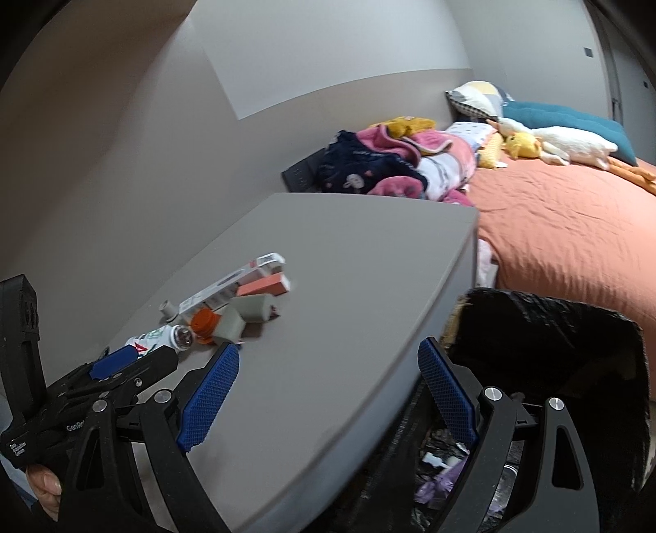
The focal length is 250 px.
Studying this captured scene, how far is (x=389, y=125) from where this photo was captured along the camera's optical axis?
604 mm

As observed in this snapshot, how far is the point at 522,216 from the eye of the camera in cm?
62.1

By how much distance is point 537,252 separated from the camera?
0.522 metres

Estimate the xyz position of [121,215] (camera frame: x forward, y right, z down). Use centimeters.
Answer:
(37.1, -42.0, -12.3)

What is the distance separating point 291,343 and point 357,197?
0.955ft

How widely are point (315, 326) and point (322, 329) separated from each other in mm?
10

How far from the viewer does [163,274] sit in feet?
1.555

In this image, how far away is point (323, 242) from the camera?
0.356 metres

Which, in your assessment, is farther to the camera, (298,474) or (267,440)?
(267,440)

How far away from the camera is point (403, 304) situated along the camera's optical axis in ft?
0.753

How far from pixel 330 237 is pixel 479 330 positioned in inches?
10.45

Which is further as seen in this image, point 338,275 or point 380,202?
point 380,202

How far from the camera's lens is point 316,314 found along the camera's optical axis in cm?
26.0

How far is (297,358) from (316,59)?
0.811 m

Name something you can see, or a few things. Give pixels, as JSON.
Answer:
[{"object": "black trash bag", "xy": [554, 349]}]

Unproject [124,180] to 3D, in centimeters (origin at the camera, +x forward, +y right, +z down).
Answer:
(35.3, -41.1, -19.3)

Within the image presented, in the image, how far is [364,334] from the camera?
8.70 inches

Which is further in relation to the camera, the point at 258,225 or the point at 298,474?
the point at 258,225
